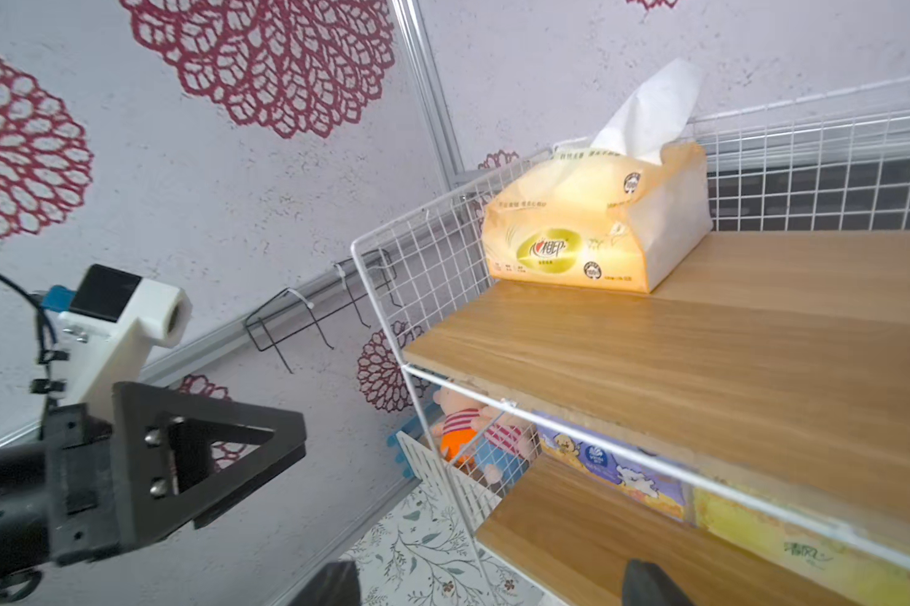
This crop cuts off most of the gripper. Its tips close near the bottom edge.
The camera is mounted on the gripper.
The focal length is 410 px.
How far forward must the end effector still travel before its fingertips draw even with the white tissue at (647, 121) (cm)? 22.6
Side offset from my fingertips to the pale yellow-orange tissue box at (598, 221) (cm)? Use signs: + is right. 6.2
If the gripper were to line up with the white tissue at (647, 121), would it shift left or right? right
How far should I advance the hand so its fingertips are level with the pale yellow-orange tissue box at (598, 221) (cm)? 18.5
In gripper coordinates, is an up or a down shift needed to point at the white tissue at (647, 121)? up
